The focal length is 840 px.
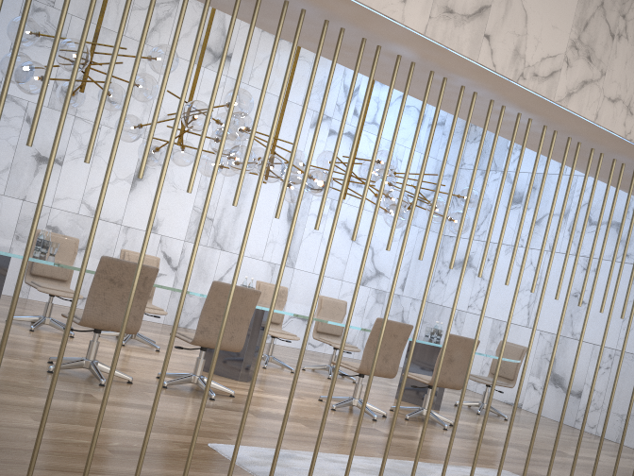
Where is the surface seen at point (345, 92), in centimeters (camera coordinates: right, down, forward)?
(47, -236, 1361)

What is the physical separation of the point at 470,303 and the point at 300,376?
5.04m

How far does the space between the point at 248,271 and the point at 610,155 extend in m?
8.04

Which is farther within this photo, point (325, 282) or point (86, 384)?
point (325, 282)

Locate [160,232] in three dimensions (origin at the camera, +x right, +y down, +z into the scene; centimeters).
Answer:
(-224, -7, 1204)

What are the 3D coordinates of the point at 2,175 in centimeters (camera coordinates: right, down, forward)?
(-401, -80, 1072)

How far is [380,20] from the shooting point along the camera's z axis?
13.1 ft

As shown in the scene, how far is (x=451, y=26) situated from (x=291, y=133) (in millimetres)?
9050

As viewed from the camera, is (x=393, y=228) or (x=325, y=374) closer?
(x=393, y=228)

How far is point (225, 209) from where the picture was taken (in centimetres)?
1259

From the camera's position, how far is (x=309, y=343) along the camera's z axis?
45.1ft

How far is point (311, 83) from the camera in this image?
403 centimetres

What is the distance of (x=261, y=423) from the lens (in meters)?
6.62

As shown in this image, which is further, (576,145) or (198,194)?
(198,194)

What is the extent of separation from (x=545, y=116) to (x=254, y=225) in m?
8.27

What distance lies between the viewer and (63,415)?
530cm

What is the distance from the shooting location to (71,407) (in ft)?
18.2

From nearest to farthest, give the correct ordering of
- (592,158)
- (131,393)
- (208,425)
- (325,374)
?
(592,158), (208,425), (131,393), (325,374)

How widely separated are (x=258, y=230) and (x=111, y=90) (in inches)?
200

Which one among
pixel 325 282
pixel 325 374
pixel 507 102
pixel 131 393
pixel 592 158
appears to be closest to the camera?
pixel 507 102

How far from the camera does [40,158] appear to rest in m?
11.0

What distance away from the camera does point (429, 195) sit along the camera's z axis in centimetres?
1488

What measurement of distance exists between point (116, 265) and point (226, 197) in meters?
6.10
